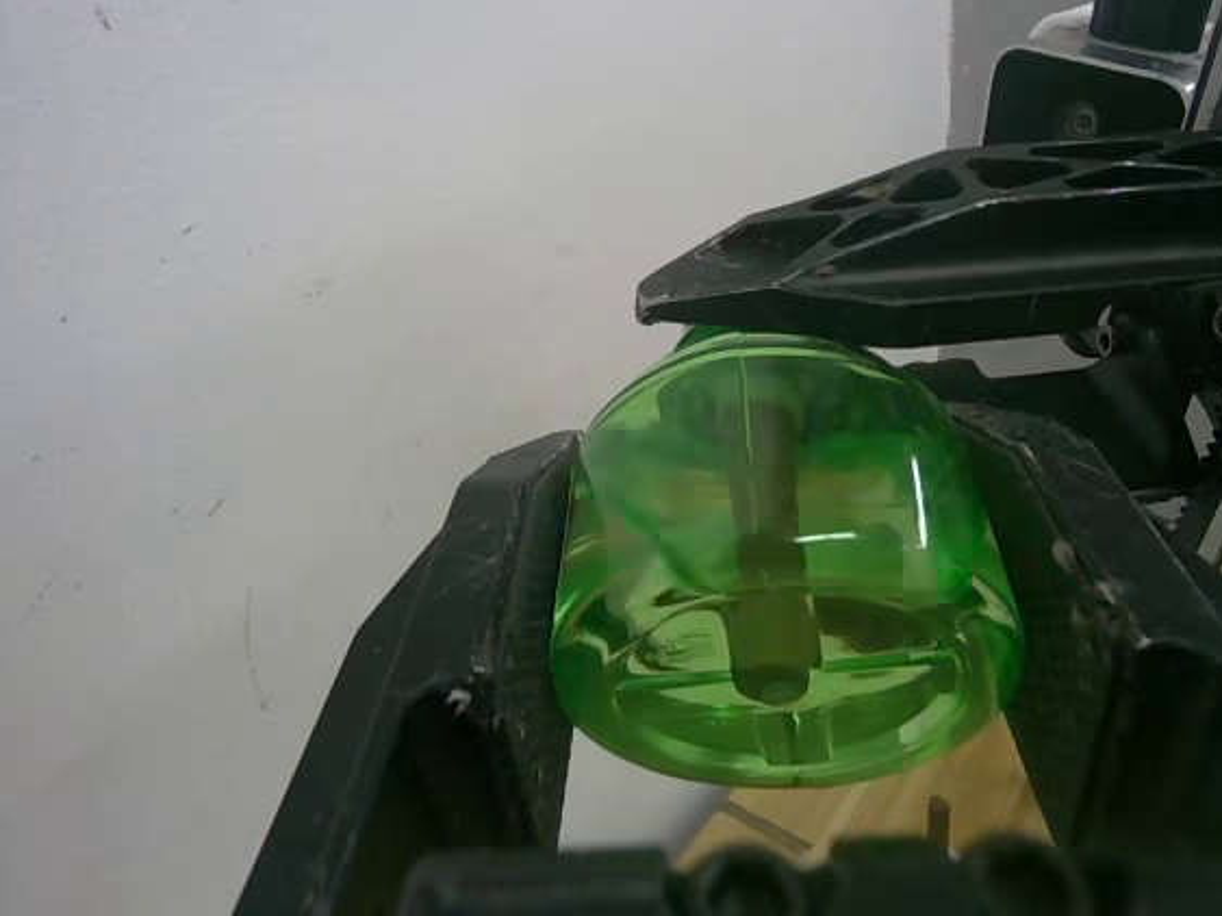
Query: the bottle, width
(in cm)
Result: 4.1 cm
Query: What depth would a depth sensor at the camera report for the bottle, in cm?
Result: 7.5 cm
